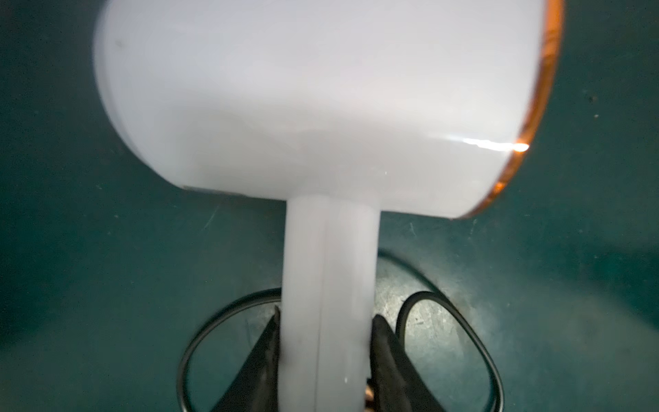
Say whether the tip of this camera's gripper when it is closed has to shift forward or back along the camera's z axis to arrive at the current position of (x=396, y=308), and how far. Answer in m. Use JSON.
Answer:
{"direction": "forward", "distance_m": 0.058}

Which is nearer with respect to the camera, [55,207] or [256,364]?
[256,364]

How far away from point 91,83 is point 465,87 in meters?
0.174

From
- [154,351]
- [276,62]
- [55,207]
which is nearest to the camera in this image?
[276,62]

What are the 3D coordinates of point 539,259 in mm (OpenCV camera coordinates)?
(141, 38, 152)

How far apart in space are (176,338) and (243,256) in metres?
0.071

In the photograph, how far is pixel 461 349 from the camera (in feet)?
0.530

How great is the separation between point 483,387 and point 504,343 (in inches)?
1.40

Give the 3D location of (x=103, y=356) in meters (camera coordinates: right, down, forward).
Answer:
(-0.146, 0.097, 0.152)

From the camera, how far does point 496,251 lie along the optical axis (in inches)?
5.89

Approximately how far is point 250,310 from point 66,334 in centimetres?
11.8

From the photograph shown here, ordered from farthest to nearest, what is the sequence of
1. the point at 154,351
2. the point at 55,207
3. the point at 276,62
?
the point at 154,351, the point at 55,207, the point at 276,62

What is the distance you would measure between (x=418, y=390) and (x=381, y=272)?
88mm

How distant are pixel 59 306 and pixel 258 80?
196 millimetres

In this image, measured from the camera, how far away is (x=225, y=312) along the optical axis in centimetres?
14.8

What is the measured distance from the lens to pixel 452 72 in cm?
5.3

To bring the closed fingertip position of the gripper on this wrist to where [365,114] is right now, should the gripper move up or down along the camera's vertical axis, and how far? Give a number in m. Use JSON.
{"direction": "up", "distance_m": 0.069}

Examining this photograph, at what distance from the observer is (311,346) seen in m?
0.076

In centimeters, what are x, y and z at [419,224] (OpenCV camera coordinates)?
(5.8, 1.5, 14.4)

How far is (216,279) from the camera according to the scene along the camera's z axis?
5.71 inches

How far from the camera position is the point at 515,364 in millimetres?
166

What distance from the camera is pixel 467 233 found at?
0.146m

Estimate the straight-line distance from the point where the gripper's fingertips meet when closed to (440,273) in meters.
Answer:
0.093

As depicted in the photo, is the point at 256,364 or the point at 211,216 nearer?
the point at 256,364

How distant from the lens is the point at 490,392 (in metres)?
0.170

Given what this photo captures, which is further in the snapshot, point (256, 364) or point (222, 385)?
point (222, 385)

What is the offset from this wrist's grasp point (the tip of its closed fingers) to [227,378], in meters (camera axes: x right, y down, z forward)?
(-0.068, 0.065, 0.063)
